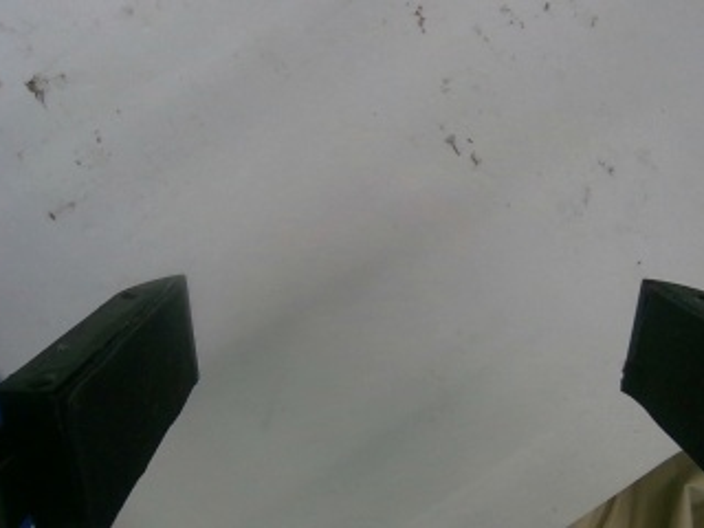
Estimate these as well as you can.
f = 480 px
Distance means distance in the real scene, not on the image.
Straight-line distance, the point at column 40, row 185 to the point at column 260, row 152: 7.7 centimetres.
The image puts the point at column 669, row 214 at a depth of 18.2 centimetres.
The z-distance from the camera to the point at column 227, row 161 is 16.9 centimetres.
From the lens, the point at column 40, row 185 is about 16.6 centimetres away.
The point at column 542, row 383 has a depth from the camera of 19.0 centimetres.
